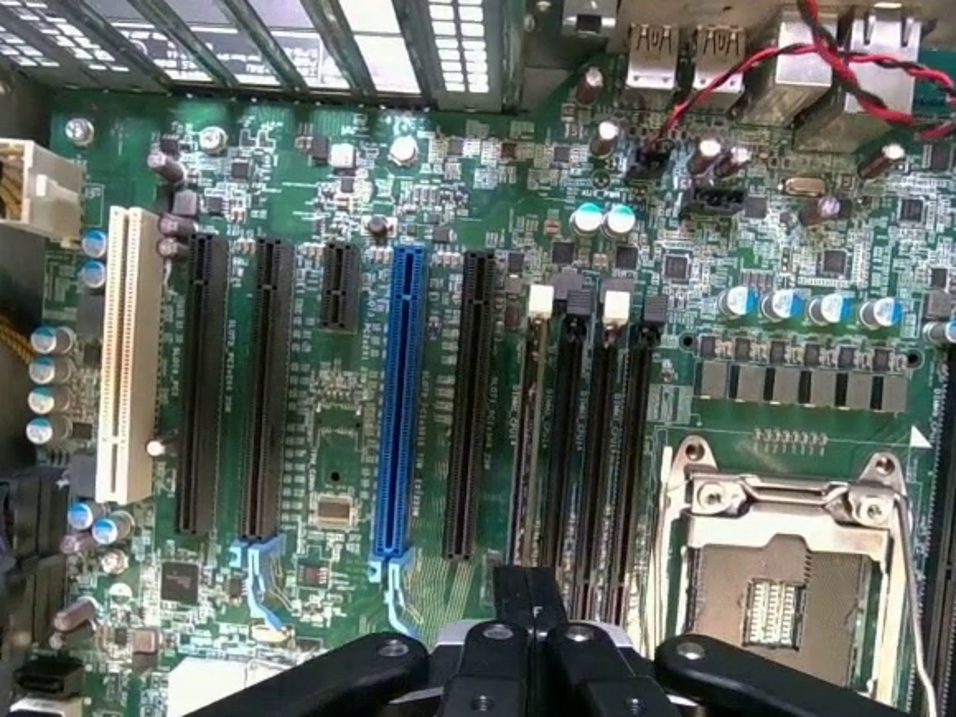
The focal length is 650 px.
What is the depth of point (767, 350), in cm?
19.2
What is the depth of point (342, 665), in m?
0.099
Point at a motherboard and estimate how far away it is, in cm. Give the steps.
Pixel: (417, 353)
Endpoints: (33, 422), (944, 372)
Span in pixels = sqrt((944 - 33)^2 + (422 - 372)^2) = 912 px
Actual span ≈ 27.3 cm
Distance = focal length * actual span / span in pixels = 650 * 27.3 / 912 = 19.5 cm
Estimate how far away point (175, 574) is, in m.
0.203
